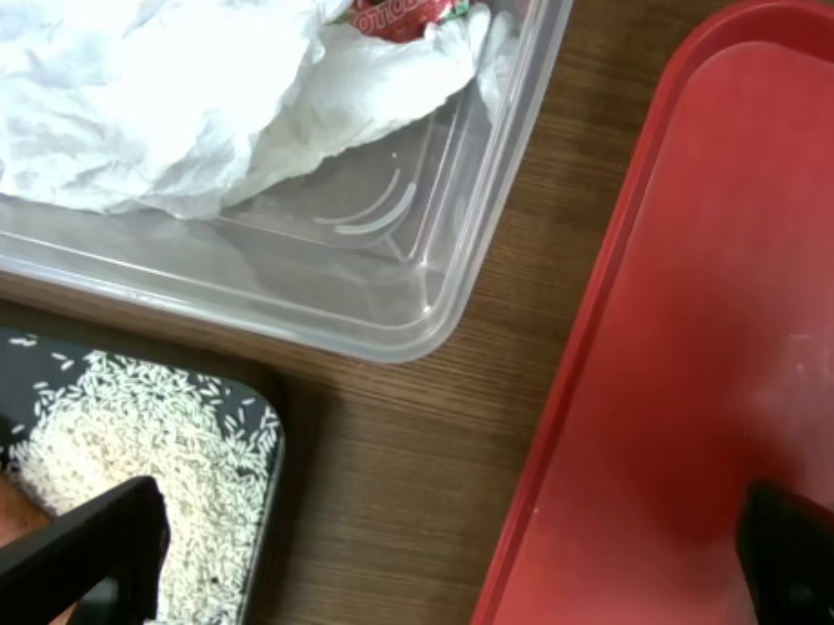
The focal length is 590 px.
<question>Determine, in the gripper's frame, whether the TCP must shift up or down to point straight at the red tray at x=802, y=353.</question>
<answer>Down</answer>
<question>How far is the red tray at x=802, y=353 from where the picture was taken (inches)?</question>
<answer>Around 10.7 in</answer>
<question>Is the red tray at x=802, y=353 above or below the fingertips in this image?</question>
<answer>Above</answer>
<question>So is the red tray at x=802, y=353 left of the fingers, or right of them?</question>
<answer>Right</answer>
